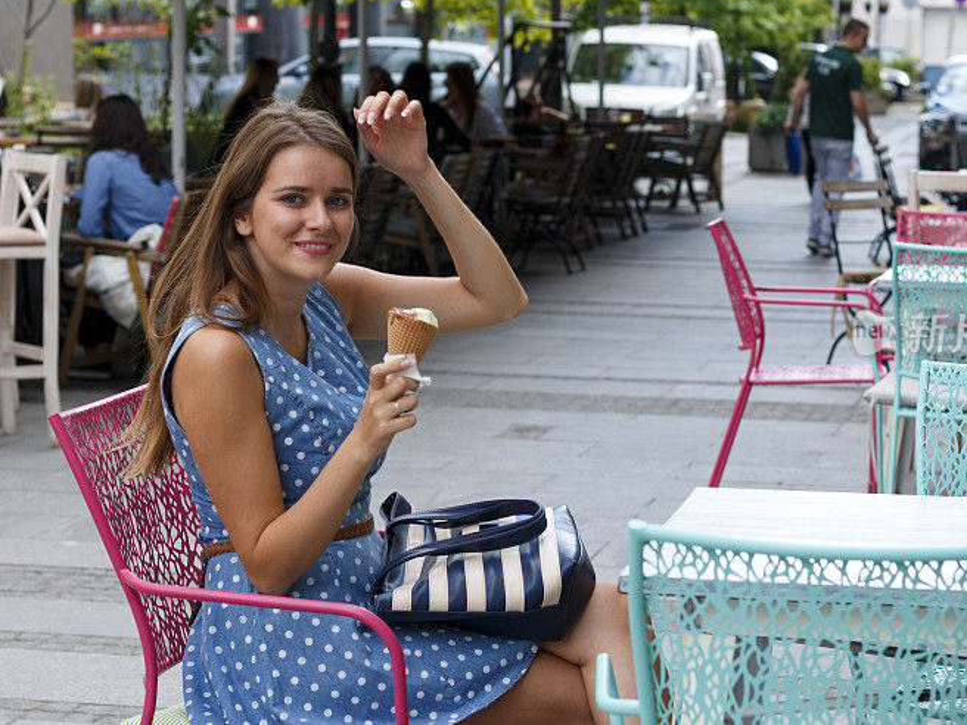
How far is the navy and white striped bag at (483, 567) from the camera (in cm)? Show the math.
Edges: (383, 554), (596, 580)
Physical size ≈ 33.2 cm
Size in pixels = √((596 - 383)² + (580 - 554)²) = 215 px
Focal length ≈ 1660 px
Depth = focal length · physical size / size in pixels = 1660 · 33.2 / 215 = 256.3 cm
